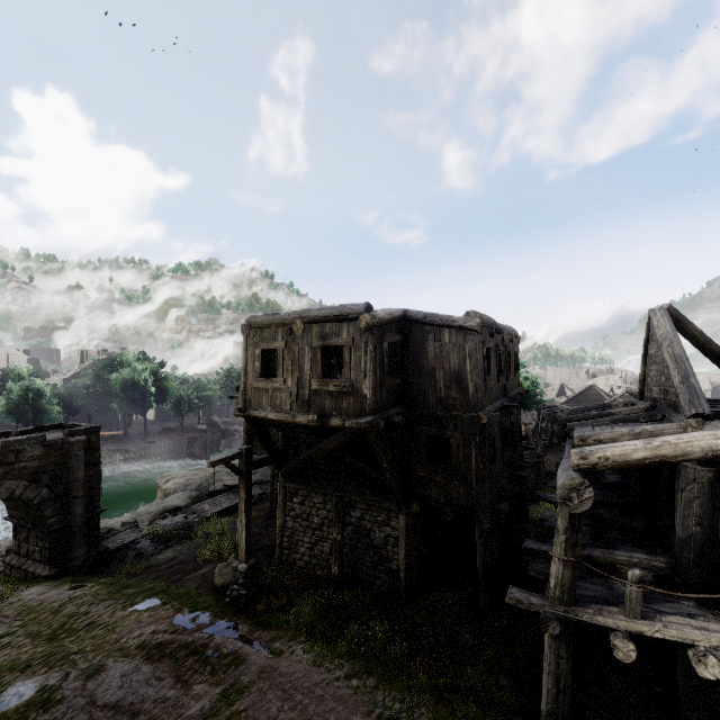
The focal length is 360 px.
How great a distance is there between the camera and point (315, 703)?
23.9 ft

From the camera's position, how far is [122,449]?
46906mm

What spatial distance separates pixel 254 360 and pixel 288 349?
142cm

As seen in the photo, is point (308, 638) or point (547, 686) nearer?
point (547, 686)

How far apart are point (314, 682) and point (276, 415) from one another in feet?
20.6

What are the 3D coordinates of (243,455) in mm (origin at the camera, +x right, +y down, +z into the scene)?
(-3606, 2944, 11148)

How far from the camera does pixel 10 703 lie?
7.83 meters

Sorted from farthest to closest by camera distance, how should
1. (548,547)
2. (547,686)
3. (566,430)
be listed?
(566,430) → (548,547) → (547,686)

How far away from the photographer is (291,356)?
1071 cm

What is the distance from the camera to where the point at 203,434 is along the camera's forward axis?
60.7 metres

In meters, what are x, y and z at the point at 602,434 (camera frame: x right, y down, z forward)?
(5.56, 1.72, 8.26)

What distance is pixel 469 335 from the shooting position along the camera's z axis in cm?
1038

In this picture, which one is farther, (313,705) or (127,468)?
(127,468)

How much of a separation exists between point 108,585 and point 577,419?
56.7 ft

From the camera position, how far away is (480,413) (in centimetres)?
997

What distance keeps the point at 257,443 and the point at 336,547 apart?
746 cm

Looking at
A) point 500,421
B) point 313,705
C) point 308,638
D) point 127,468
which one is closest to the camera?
point 313,705

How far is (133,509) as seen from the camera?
28.5 metres

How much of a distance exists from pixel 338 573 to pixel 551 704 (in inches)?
280

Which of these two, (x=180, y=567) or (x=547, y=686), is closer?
(x=547, y=686)

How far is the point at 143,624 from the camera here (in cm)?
1011

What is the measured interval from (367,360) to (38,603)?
13813 millimetres

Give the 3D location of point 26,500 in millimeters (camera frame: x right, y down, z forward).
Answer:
(-12567, 5277, 13562)
